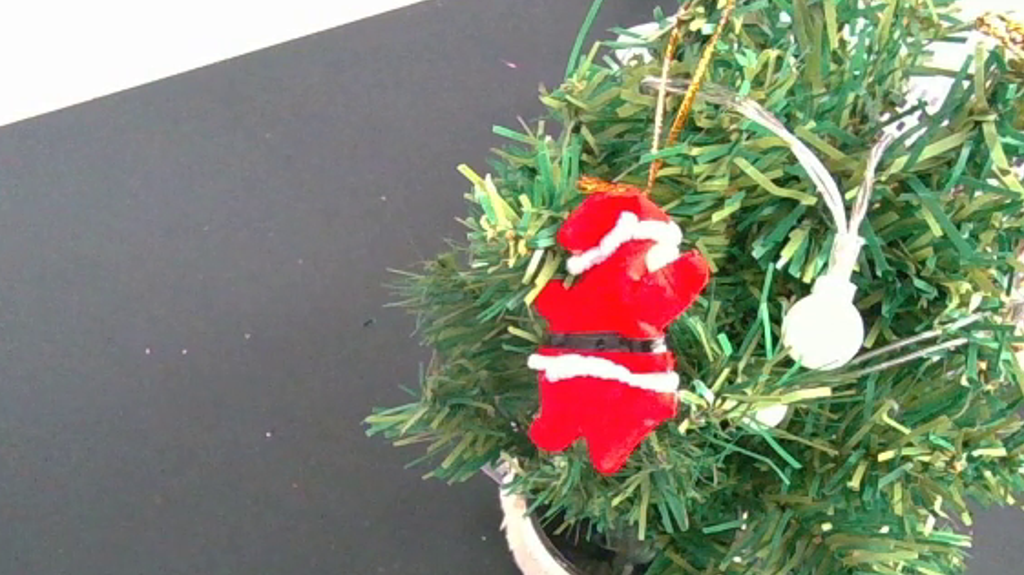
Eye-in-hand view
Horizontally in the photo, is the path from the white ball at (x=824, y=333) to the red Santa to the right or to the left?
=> left
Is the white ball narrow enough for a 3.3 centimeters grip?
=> yes
